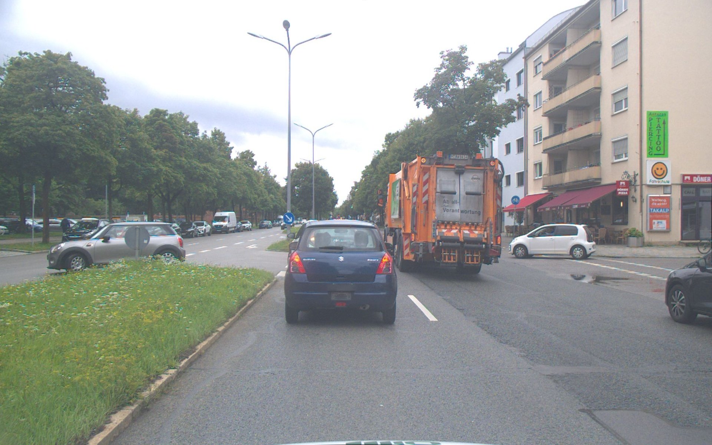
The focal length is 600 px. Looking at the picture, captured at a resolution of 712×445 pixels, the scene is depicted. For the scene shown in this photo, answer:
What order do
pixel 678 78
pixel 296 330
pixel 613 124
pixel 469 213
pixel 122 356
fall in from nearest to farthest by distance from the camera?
pixel 122 356
pixel 296 330
pixel 469 213
pixel 678 78
pixel 613 124

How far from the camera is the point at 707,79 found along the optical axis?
1287 inches

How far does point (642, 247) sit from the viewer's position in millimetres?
31505

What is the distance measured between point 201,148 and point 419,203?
4995 centimetres

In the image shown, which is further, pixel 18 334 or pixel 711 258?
pixel 711 258

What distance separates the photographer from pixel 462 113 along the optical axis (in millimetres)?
37533

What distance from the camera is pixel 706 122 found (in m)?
32.7

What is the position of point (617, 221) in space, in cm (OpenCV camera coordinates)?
(1526, 14, 3577)

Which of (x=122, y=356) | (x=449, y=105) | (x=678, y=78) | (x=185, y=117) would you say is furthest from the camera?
(x=185, y=117)

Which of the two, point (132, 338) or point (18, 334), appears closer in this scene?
point (132, 338)

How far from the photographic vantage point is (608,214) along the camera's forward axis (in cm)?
3680

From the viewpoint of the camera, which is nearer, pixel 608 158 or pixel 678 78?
pixel 678 78

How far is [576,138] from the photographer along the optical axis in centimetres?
4031

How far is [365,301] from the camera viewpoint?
852 centimetres

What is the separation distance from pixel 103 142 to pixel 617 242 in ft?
102

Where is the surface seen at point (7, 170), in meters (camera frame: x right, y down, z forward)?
(-20.16, -2.62, 34.05)

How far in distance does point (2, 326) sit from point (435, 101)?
1261 inches

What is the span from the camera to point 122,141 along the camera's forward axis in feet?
144

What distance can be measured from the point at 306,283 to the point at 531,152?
148ft

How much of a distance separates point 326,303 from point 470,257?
26.3 feet

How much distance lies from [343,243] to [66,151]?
97.1 ft

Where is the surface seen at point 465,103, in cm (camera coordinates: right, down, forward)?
(678, -721, 3923)

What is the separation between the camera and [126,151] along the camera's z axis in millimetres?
42905
